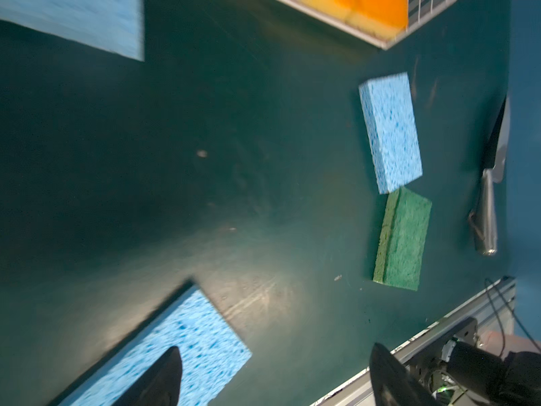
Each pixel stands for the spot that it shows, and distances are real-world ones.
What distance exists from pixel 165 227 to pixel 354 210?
0.654 ft

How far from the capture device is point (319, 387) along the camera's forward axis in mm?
246

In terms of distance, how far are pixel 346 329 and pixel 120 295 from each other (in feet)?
0.774

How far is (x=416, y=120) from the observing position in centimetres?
31.3

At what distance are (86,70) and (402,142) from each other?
0.306 meters

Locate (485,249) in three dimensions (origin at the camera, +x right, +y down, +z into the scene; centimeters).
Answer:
(36.5, 7.4, 37.1)

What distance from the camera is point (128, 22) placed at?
149 mm

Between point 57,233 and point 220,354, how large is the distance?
13.7cm

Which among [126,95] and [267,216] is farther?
[267,216]

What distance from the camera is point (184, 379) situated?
165 mm

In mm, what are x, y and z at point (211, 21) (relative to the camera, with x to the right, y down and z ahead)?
(-46, -132, 187)

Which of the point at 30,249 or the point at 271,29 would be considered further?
the point at 271,29

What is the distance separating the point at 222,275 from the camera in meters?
0.193

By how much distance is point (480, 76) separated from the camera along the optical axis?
395 mm

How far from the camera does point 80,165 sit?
151mm

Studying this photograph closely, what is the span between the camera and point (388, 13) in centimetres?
23.1

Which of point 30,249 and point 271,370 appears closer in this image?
point 30,249
